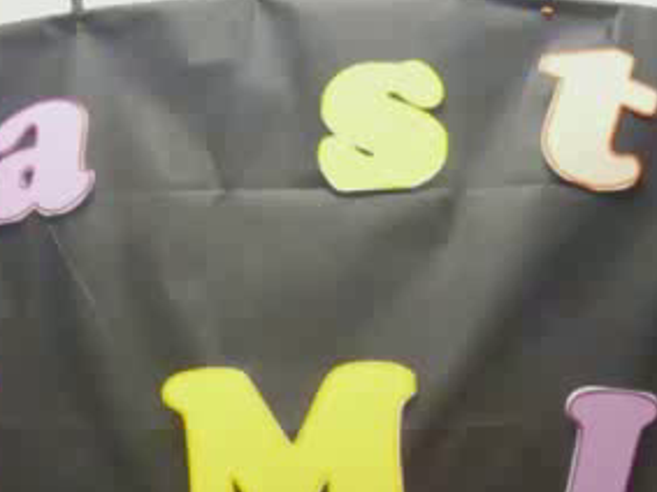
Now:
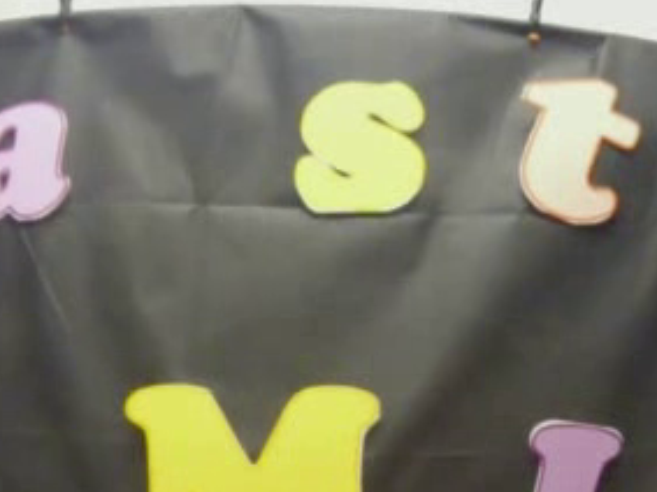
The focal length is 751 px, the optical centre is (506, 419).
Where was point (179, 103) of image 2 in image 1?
[198, 92]
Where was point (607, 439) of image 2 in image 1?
[643, 404]
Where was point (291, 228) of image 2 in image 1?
[317, 209]
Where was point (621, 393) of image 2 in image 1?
[655, 357]
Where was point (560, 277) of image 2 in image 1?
[588, 245]
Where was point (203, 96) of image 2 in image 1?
[221, 84]
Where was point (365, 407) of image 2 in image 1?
[401, 382]
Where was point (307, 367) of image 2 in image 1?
[341, 346]
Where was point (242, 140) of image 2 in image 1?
[263, 125]
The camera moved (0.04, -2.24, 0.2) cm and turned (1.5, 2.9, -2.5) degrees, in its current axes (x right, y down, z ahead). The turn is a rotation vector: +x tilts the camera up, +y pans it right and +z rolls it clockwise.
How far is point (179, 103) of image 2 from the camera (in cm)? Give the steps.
Same point in image 1: (198, 92)
Lens distortion: too large to triangulate
Depth ≈ 100.8 cm
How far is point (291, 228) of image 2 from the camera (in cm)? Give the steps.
Same point in image 1: (317, 209)
Lens distortion: too large to triangulate
Depth ≈ 105.0 cm
